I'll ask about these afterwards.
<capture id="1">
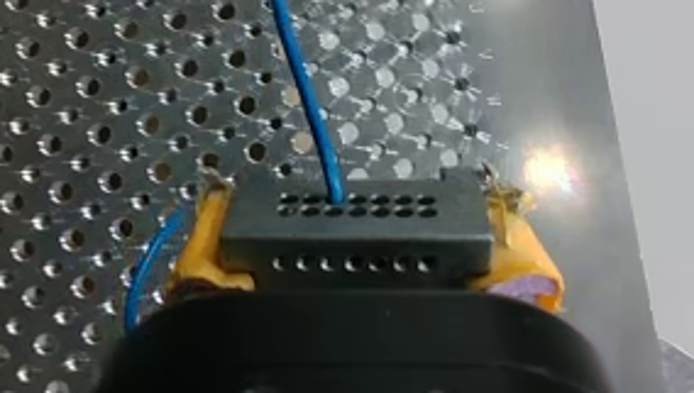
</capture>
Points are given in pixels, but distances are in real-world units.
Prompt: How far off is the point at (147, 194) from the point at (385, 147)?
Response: 4.2 inches

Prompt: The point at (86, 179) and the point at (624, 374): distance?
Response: 10.0 inches

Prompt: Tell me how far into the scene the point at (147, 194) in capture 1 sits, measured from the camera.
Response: 12.7 inches

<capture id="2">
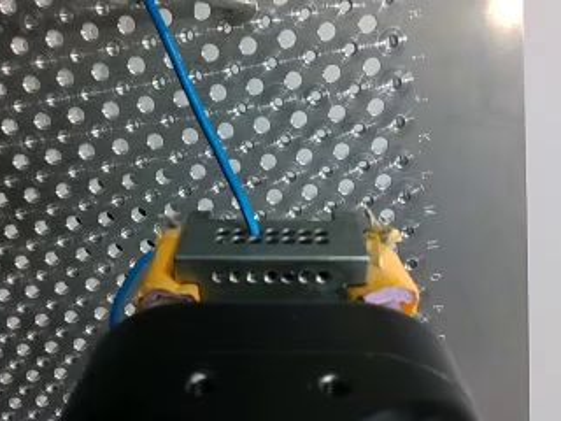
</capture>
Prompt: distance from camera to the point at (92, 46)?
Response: 12.1 inches

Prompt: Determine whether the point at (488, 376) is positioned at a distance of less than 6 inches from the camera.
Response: No

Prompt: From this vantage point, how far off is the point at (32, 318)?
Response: 14.4 inches

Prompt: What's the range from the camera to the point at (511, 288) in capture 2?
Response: 12.9 inches

